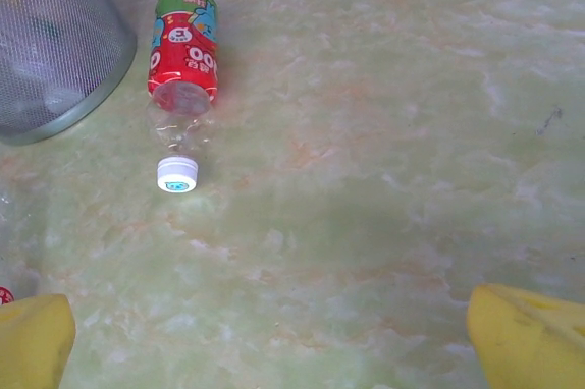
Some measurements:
To hold on to the white cap near (175, 170) with a single half-width crop, which side should I cut away, left or right?
=> right
In a horizontally flipped print of this photo, which half, left or right, should you tell a friend to check for the white cap near (175, 170)?
=> right
